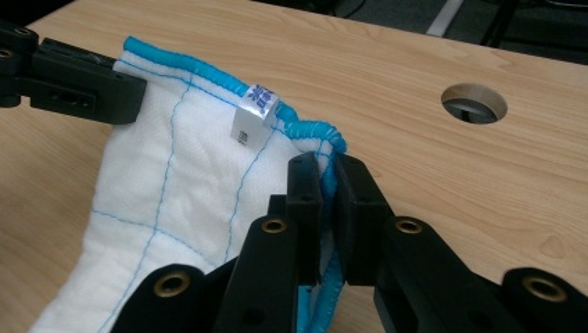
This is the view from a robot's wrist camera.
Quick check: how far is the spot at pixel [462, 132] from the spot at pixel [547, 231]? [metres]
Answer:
0.085 meters.
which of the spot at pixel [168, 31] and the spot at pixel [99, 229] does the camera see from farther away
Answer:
The spot at pixel [168, 31].
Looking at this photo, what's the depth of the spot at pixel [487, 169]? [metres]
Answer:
0.208 meters.
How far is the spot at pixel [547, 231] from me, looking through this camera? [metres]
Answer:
0.178 meters.
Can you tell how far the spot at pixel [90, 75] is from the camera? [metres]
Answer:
0.125 meters.
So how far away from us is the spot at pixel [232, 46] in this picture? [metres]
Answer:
0.332 meters.
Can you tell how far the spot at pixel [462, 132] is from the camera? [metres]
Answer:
0.230 meters.
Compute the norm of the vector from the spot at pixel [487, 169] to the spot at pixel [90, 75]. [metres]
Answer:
0.238 meters.
